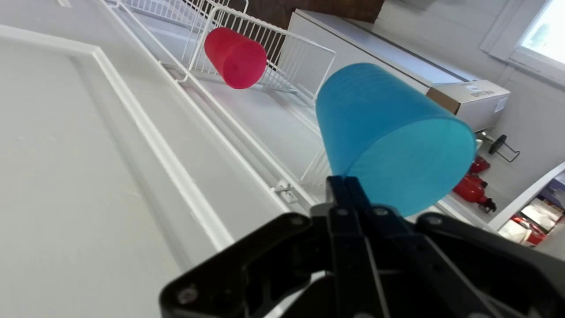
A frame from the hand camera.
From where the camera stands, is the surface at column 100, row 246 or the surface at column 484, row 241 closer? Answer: the surface at column 484, row 241
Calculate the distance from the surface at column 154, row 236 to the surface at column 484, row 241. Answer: 208 millimeters
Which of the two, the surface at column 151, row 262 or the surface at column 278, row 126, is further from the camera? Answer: the surface at column 278, row 126
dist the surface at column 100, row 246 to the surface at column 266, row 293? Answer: 156 millimeters
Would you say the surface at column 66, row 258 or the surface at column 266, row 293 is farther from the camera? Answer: the surface at column 66, row 258
